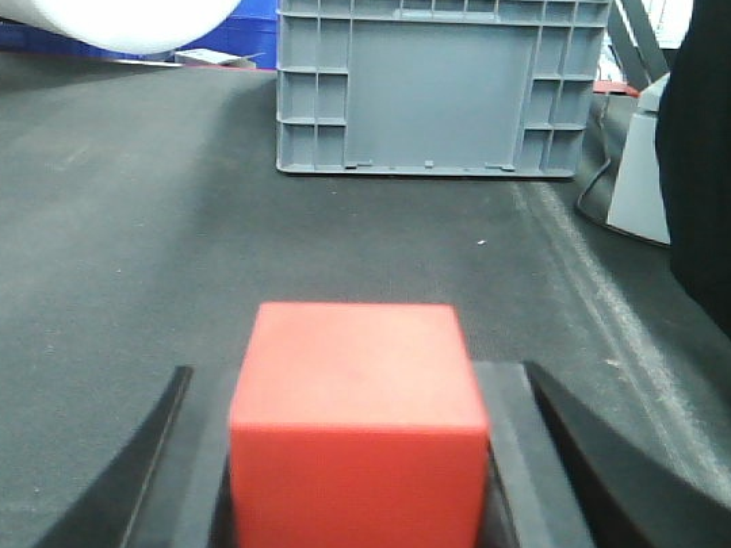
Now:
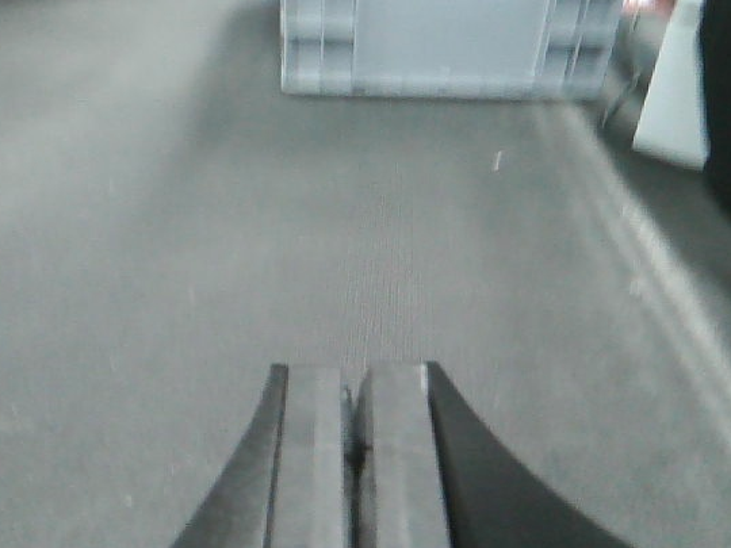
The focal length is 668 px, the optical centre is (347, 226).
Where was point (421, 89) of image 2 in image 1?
[408, 171]
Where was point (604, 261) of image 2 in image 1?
[583, 337]
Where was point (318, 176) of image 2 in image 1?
[315, 256]
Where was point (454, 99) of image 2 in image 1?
[439, 180]
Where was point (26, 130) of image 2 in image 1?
[36, 214]
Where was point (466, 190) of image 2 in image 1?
[453, 268]
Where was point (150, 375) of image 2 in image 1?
hidden
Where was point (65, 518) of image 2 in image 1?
out of view
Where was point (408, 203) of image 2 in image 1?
[399, 282]
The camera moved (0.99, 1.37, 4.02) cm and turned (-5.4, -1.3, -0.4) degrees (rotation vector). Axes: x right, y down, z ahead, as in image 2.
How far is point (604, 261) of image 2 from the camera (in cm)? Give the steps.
In image 1: (583, 337)
Lens distortion: small
Corrected for the turn = (583, 337) rotated by (5.4, 1.3, 0.4) degrees = (597, 275)
Shift in y = 275 - 261 = 14 px
Pixels from centre = 275 - 226 = 49 px
Depth = (focal length * move down - pixels from centre * move ahead) / shift = (668 * 1.37 - 49 * 4.02) / 14 = (915.16 - 196.98) / 14 = 718.18 / 14 = 51.3 cm
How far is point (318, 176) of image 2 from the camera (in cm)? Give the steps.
In image 1: (315, 256)
Lens distortion: small
Corrected for the turn = (315, 256) rotated by (5.4, 1.3, 0.4) degrees = (330, 193)
Shift in y = 193 - 176 = 17 px
Pixels from centre = 193 - 226 = -33 px
Depth = (focal length * move down - pixels from centre * move ahead) / shift = (668 * 1.37 - (-33) * 4.02) / 17 = (915.16 - (-132.66)) / 17 = 1047.82 / 17 = 61.6 cm
